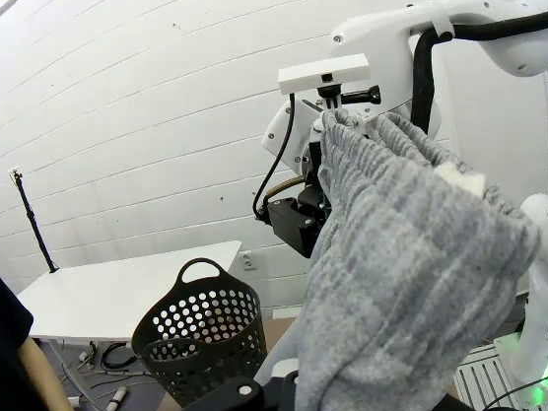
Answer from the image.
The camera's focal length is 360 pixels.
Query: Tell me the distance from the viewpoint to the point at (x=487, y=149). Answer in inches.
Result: 59 in
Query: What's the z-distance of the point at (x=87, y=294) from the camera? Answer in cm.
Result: 123 cm
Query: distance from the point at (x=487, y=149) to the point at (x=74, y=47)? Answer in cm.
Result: 223 cm
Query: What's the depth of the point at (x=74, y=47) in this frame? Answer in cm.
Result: 165 cm
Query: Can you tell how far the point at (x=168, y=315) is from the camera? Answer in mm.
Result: 663 mm
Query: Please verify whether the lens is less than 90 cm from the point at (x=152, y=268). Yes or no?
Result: no
